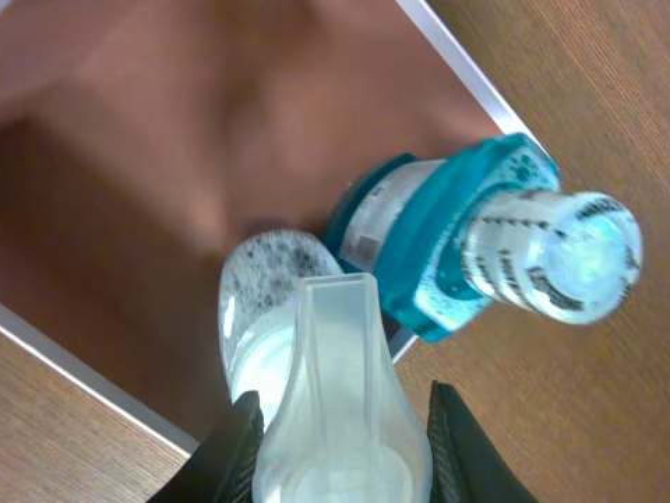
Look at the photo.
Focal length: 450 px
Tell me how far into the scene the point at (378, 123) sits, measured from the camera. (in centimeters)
26.5 centimeters
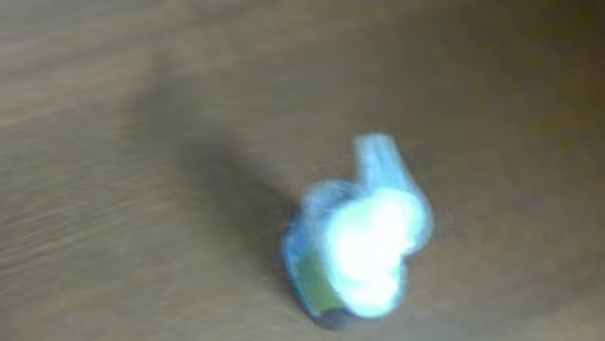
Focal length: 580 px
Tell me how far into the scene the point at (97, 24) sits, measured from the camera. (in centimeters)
45.1 centimeters
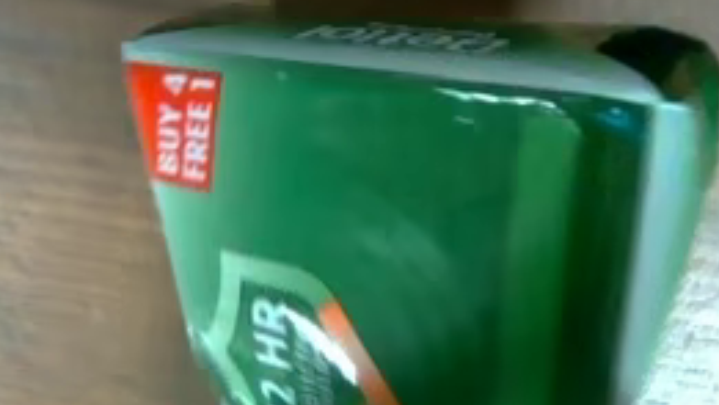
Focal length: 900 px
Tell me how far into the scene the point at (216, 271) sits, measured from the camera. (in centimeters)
8.7 centimeters
